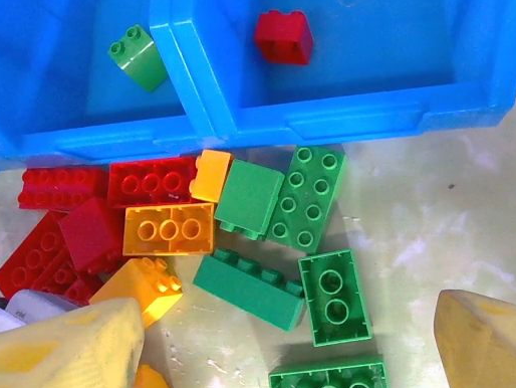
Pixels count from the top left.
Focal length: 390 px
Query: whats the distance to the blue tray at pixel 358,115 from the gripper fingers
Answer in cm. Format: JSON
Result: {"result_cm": 13.3}
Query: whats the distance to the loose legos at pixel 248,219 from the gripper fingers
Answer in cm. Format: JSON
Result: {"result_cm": 13.9}
